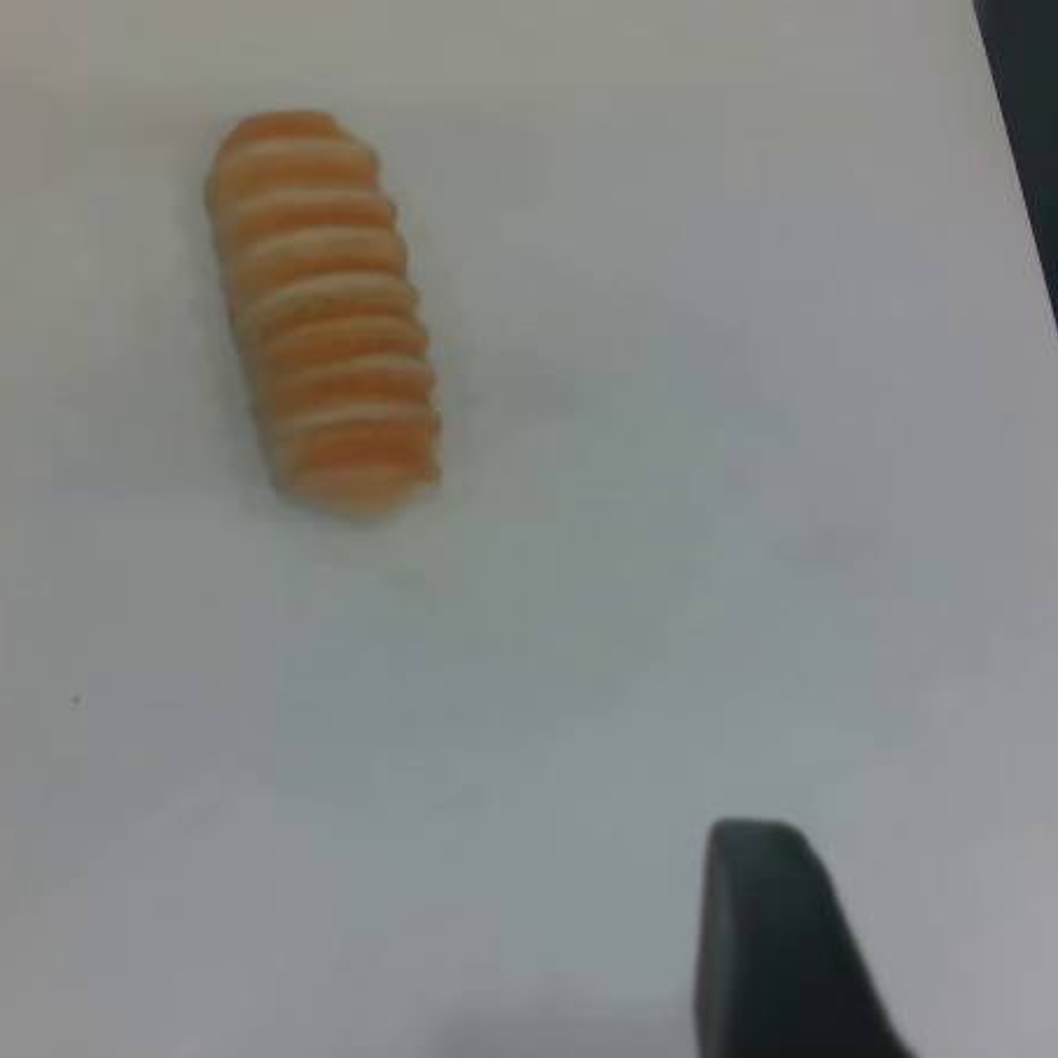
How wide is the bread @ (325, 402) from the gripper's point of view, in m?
0.064 m
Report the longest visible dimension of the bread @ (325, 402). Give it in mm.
147 mm
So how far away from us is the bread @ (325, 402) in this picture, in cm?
45.3 cm
